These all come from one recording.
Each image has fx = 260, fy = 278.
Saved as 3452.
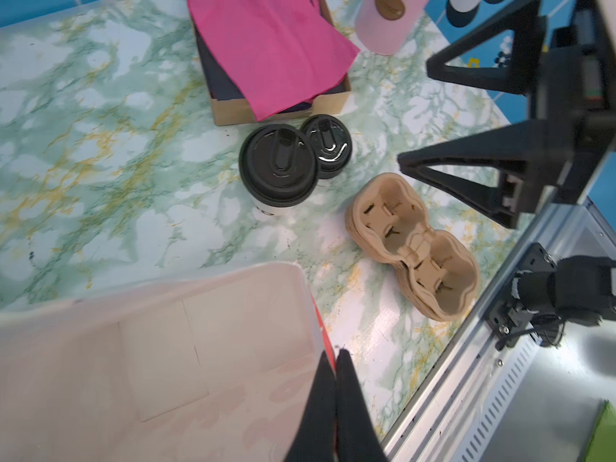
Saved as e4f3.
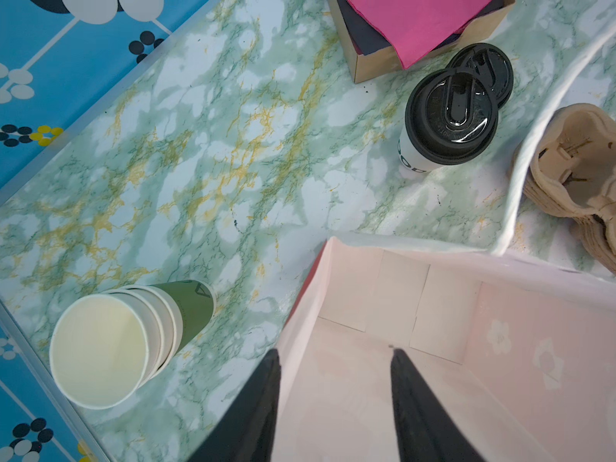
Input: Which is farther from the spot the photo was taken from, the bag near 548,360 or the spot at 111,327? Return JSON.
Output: {"estimate": "spot at 111,327"}
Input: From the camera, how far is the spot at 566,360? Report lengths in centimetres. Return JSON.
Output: {"estimate_cm": 19.4}
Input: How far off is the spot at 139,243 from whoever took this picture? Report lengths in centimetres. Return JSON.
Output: {"estimate_cm": 39.8}
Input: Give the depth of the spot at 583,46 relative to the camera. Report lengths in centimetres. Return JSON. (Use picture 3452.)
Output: {"estimate_cm": 11.0}
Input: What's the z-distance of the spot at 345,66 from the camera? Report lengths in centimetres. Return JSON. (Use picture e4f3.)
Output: {"estimate_cm": 35.7}
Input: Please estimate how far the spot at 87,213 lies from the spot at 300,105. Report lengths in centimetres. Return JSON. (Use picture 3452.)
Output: {"estimate_cm": 30.7}
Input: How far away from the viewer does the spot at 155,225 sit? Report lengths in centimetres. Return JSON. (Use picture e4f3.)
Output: {"estimate_cm": 39.4}
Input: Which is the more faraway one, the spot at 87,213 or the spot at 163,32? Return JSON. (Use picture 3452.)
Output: {"estimate": "spot at 163,32"}
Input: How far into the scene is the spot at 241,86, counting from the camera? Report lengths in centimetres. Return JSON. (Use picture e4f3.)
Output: {"estimate_cm": 37.7}
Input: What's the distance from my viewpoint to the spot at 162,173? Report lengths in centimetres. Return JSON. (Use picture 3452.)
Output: {"estimate_cm": 36.7}
